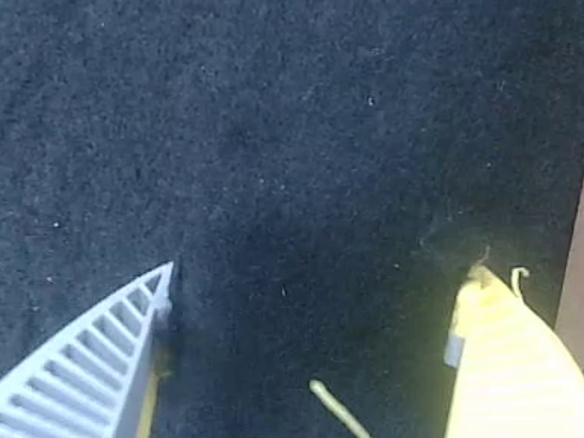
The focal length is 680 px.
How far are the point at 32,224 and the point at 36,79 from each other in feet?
0.102

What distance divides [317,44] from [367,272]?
0.169ft

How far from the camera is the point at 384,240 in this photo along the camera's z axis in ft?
0.504

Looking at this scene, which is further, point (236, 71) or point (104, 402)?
point (236, 71)

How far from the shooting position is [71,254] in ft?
0.477

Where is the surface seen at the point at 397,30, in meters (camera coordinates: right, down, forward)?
(0.024, -0.042, 0.154)

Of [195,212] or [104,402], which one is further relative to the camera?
[195,212]

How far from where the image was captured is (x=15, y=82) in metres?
0.143

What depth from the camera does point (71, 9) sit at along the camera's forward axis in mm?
145

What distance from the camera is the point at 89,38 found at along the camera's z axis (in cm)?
14.5

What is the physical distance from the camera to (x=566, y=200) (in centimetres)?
15.9

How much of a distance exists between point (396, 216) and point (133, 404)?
0.078 m

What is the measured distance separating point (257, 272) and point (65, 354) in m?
0.057

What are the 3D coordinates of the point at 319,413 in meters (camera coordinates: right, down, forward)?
(0.006, 0.042, 0.152)

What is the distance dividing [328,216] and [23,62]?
0.242 ft

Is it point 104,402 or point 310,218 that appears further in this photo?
point 310,218

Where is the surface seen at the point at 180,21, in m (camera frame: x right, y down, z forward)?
(-0.024, -0.043, 0.148)

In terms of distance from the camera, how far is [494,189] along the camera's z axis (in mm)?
156

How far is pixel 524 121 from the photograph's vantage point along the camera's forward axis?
0.516ft

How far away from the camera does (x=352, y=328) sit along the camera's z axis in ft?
0.502
